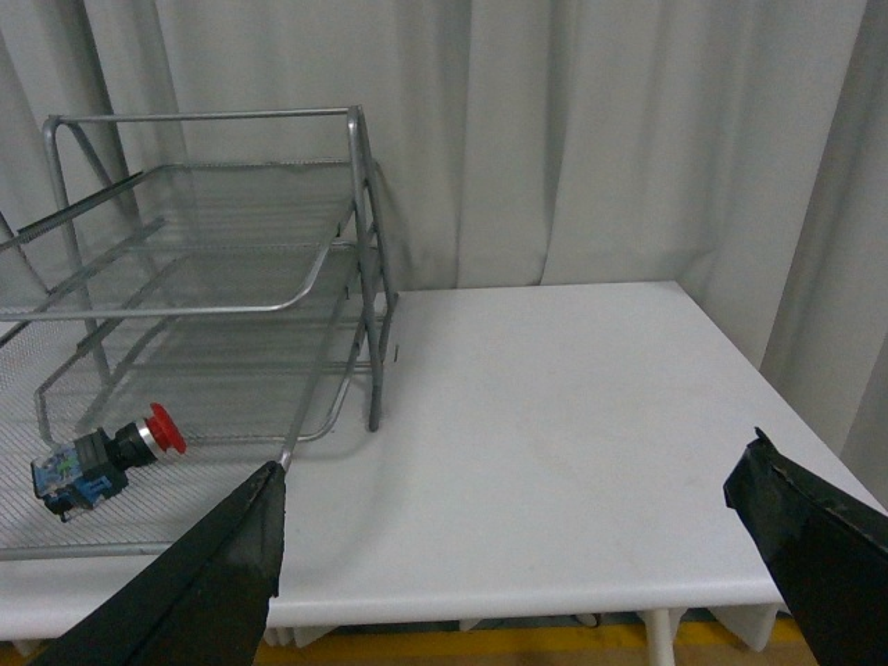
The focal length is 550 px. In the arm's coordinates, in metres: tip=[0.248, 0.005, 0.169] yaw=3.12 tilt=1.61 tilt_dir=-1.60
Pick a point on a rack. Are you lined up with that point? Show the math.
Rack: pixel (365, 265)
Where the gripper would land if lowered straight down: below the picture
Offset right in the picture ≈ -0.085 m
Offset up in the picture ≈ 0.415 m
Picture right, in the arm's axes = (cos(yaw), sin(yaw)) = (cos(3.12), sin(3.12)) = (-1.000, 0.022)
Picture up, in the arm's axes = (-sin(yaw), cos(yaw)) = (-0.022, -1.000)
Move = offset right × picture right + offset up × picture up = -0.085 × (-1.000, 0.022) + 0.415 × (-0.022, -1.000) = (0.076, -0.417) m
New position = tip + move = (0.248, 0.005) + (0.076, -0.417) = (0.324, -0.412) m
Distance to move = √(0.076² + (-0.417)²) = 0.424 m
Lined up (within 0.02 m)? 0.424 ≥ 0.02, so no
